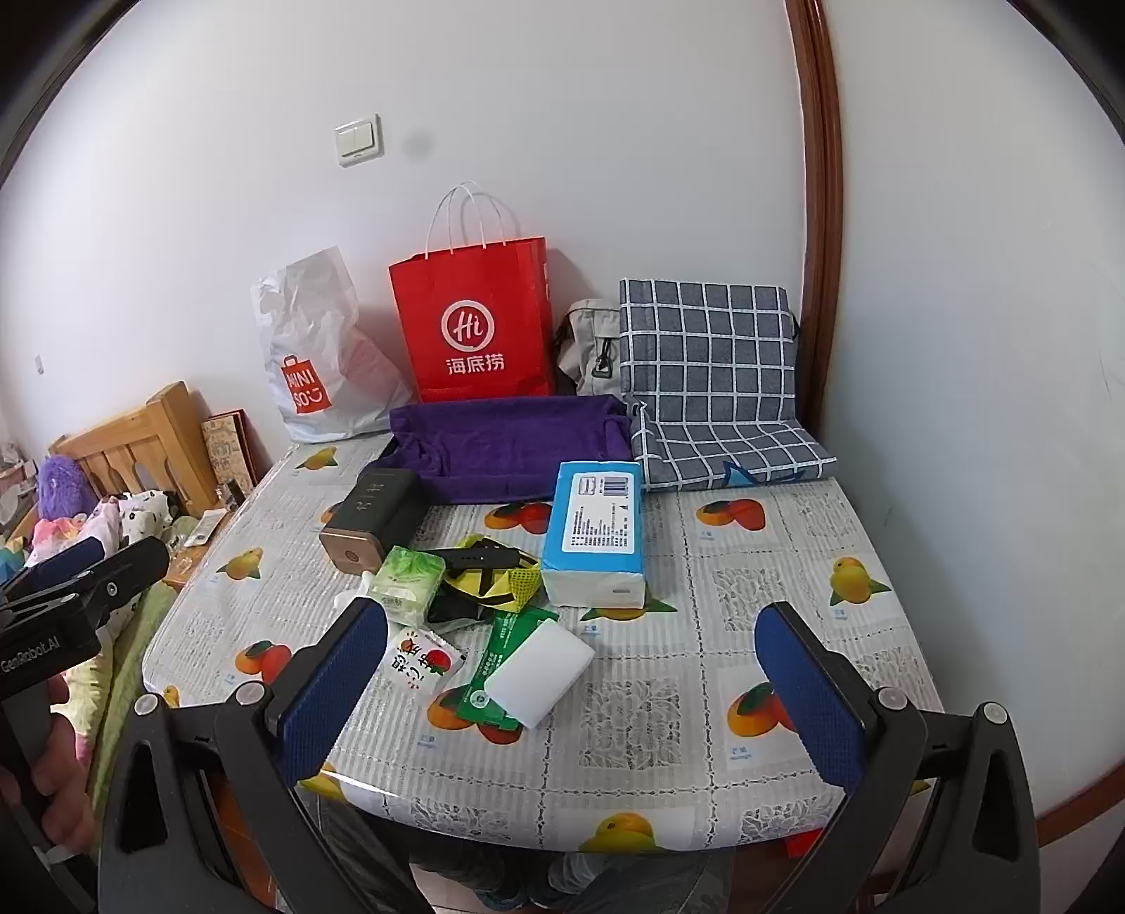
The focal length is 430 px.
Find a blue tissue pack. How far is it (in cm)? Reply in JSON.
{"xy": [591, 563], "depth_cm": 36.3}
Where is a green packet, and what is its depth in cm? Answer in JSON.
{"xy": [510, 626], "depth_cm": 36.7}
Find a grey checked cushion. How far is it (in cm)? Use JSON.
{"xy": [709, 356], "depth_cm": 58.0}
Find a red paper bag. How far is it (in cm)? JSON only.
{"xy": [474, 309], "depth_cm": 60.7}
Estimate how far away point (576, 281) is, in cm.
69.6
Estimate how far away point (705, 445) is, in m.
0.559
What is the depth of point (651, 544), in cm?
45.0
